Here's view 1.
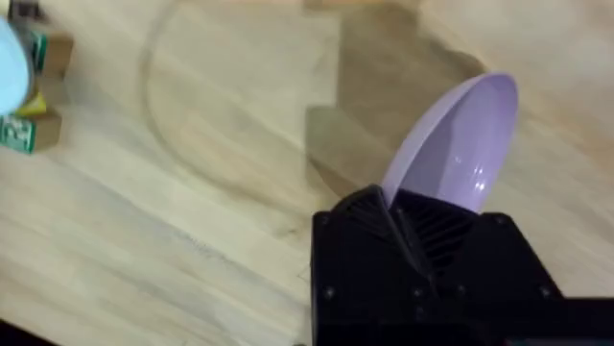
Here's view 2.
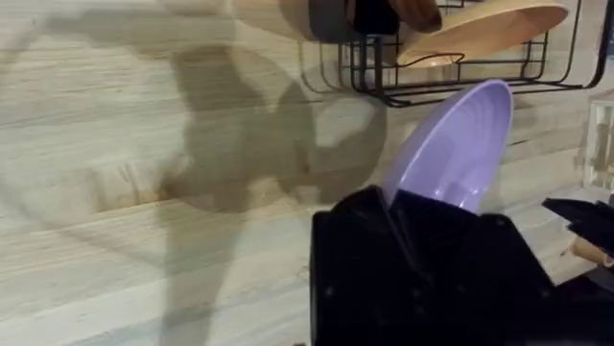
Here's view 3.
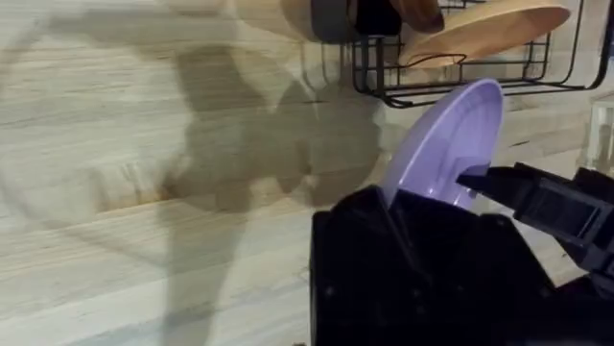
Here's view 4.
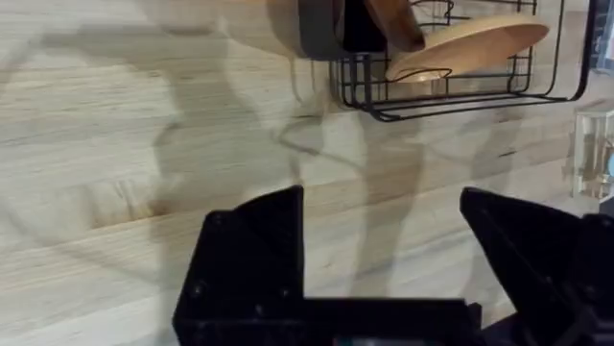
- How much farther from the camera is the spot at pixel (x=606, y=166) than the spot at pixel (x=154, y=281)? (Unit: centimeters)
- 35.3cm behind.
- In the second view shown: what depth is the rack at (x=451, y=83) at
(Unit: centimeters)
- The depth is 52.9cm.
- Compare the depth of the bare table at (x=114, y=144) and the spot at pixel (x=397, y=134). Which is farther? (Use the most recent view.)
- the spot at pixel (x=397, y=134)
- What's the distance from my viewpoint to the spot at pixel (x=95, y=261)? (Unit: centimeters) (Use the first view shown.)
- The depth is 37.2cm.
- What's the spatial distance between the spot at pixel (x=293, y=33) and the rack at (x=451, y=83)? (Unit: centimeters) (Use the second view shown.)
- ~26.5cm
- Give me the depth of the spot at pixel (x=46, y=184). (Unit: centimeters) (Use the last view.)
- Close to 33.8cm.
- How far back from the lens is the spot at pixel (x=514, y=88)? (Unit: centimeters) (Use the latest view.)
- Depth: 62.5cm.
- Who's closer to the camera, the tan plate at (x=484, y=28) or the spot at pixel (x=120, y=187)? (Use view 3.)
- It's the spot at pixel (x=120, y=187).
